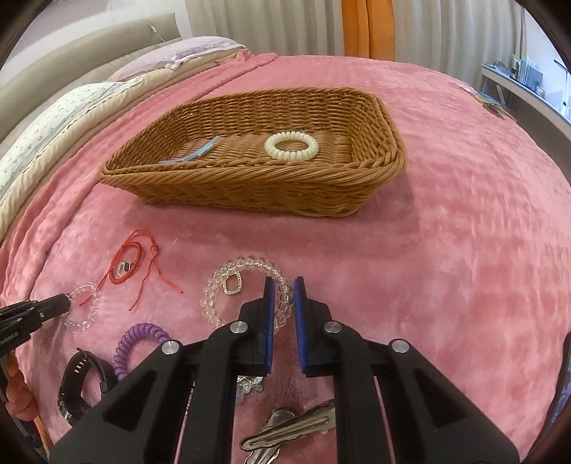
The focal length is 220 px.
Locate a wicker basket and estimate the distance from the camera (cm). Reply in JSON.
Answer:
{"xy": [249, 181], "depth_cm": 12.4}

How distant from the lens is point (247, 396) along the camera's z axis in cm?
9.4

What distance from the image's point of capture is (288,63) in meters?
0.75

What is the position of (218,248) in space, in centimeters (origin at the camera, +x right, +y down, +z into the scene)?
(-5.0, 1.2, 16.2)

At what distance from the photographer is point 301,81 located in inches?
18.62

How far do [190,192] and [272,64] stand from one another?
973mm

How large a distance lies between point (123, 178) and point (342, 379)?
0.658ft

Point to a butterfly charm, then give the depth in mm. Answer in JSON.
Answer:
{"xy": [251, 386], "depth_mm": 97}

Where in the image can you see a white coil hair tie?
(290, 146)

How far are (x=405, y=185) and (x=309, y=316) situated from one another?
15.9 cm

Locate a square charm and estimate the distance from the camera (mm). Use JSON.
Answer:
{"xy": [228, 281], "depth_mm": 143}

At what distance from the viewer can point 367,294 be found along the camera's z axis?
125mm

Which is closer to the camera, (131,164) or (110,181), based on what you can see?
(110,181)

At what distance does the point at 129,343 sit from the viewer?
111 millimetres

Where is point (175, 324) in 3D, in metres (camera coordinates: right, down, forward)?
(-0.074, 0.062, 0.125)

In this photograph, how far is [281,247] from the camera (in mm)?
156

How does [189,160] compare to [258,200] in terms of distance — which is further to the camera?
[189,160]

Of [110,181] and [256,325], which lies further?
[110,181]

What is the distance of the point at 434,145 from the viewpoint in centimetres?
22.5

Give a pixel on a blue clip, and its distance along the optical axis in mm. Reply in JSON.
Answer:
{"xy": [198, 154], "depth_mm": 224}

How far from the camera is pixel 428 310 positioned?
0.364 ft

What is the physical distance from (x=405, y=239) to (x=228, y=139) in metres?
0.24
